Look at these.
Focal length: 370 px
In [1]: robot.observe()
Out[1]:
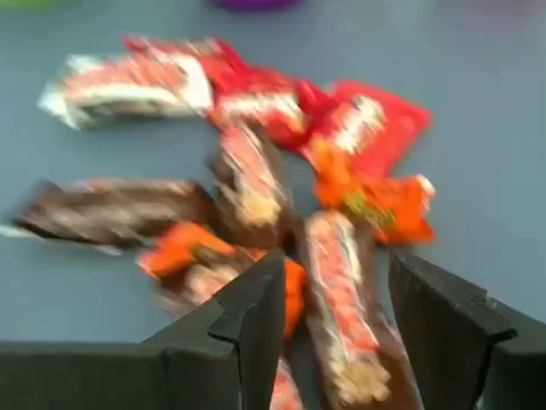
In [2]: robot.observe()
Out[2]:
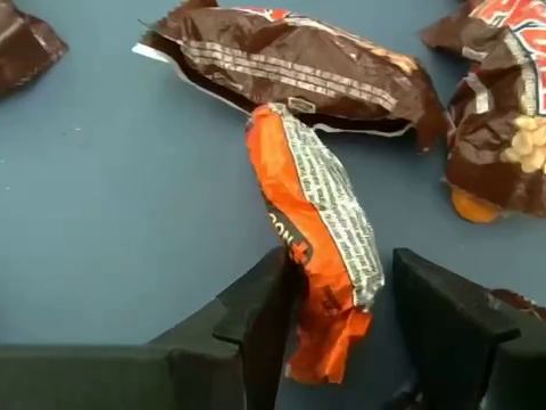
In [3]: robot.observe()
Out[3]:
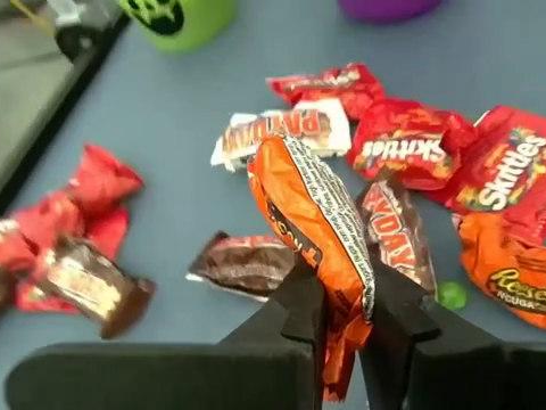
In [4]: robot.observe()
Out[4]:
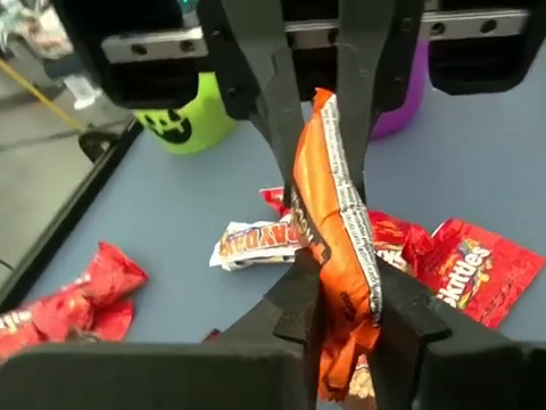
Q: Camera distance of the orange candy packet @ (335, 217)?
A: 3.6 inches.
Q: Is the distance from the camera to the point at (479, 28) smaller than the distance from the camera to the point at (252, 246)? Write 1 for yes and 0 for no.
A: 1
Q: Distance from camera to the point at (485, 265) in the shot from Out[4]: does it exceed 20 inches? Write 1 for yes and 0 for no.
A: 0
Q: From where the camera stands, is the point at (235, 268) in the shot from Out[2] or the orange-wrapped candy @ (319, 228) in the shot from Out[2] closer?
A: The orange-wrapped candy @ (319, 228) in the shot from Out[2].
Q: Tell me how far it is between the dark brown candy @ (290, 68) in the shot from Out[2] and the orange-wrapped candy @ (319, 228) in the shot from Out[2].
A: 1.9 inches.
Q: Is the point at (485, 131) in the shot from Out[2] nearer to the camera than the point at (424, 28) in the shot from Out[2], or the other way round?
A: The point at (485, 131) in the shot from Out[2].
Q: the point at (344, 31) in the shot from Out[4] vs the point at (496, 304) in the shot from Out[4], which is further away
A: The point at (496, 304) in the shot from Out[4].
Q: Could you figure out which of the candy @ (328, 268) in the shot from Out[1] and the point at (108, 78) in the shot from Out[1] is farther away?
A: The point at (108, 78) in the shot from Out[1].
